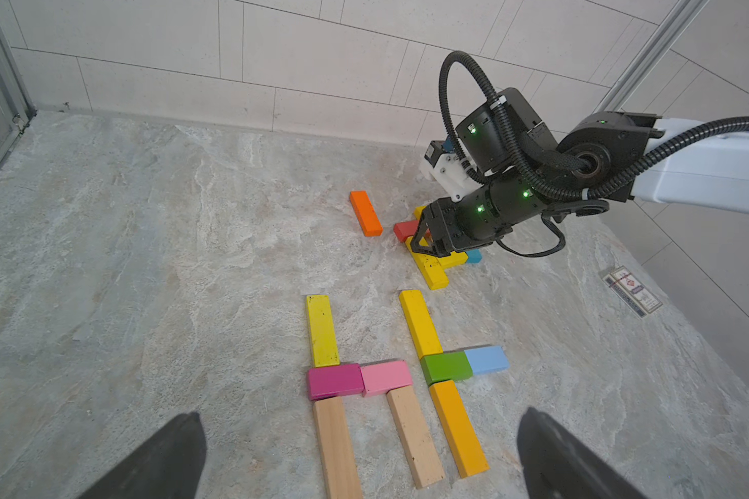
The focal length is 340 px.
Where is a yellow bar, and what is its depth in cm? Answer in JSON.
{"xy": [317, 302], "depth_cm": 42.6}
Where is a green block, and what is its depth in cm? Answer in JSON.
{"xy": [443, 367], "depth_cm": 41.5}
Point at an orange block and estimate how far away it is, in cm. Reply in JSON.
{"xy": [368, 220], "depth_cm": 54.6}
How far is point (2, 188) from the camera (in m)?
0.417
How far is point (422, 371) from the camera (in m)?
0.419
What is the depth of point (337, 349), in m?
0.405
